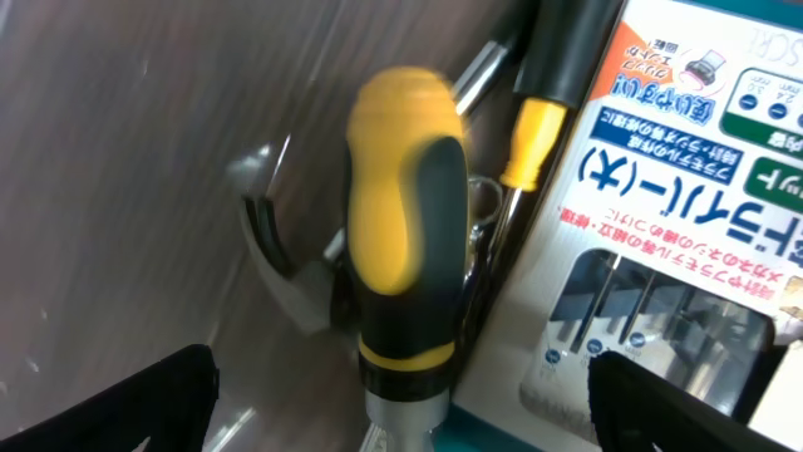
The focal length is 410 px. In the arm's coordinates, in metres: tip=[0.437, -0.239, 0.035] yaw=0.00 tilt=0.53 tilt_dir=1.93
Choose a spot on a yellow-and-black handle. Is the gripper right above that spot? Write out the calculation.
Yellow-and-black handle: pixel (408, 173)
Where the gripper would land: (400, 371)
Offset right in the image ≈ 0.005 m
Offset up in the image ≈ 0.043 m
Image right, in the arm's axes = (cos(yaw), sin(yaw)) = (cos(0.00), sin(0.00)) = (1.000, 0.000)
Image up, in the arm's axes = (-sin(yaw), cos(yaw)) = (0.000, 1.000)
Move = offset right × image right + offset up × image up = 0.005 × (1.000, 0.000) + 0.043 × (0.000, 1.000) = (0.005, 0.043) m
New position = tip + move = (0.437, -0.239) + (0.005, 0.043) = (0.442, -0.196) m
Distance to move = √(0.005² + 0.043²) = 0.043 m
Lined up (within 0.02 m)? 0.043 ≥ 0.02, so no
